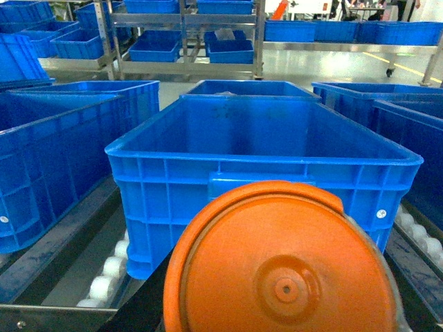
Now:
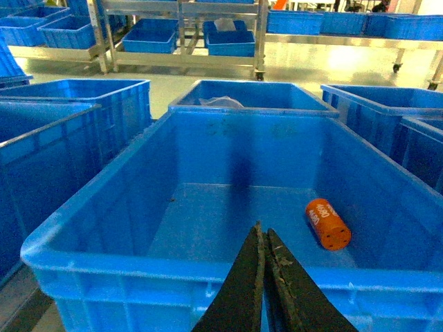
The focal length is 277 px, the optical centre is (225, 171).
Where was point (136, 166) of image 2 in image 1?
[160, 128]
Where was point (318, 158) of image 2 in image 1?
[304, 135]
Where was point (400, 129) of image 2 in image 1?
[373, 111]
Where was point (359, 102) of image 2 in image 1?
[341, 92]
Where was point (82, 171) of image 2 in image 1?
hidden
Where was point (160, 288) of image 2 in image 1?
[189, 172]
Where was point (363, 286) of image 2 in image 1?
[310, 161]
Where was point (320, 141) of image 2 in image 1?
[306, 121]
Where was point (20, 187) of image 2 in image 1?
[70, 149]
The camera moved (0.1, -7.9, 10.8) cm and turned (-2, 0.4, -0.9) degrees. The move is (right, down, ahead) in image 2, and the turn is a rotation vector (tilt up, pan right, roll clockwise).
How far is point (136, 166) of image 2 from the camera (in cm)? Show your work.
Same point in image 1: (160, 128)
Lens distortion: small
Corrected for the turn = (160, 128) rotated by (2, -0.4, 0.9) degrees = (158, 117)
Parallax in y = 117 − 166 = -49 px
Pixels from centre = 117 − 171 = -54 px
Depth = (focal length × move down − pixels from centre × move ahead) ÷ parallax = (277 × (-7.9) − (-54) × 10.8) ÷ (-49) = (-2188.3 − (-583.2)) ÷ (-49) = -1605.1 ÷ (-49) = 32.8 cm
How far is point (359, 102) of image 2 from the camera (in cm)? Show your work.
Same point in image 1: (341, 92)
Lens distortion: small
Corrected for the turn = (341, 92) rotated by (2, -0.4, 0.9) degrees = (341, 84)
Parallax in x = 341 − 359 = -18 px
Pixels from centre = 341 − 225 = 116 px
Depth = (focal length × move right − pixels from centre × move ahead) ÷ parallax = (277 × 0.1 − 116 × 10.8) ÷ (-18) = (27.7 − 1252.8) ÷ (-18) = -1225.1 ÷ (-18) = 68.1 cm
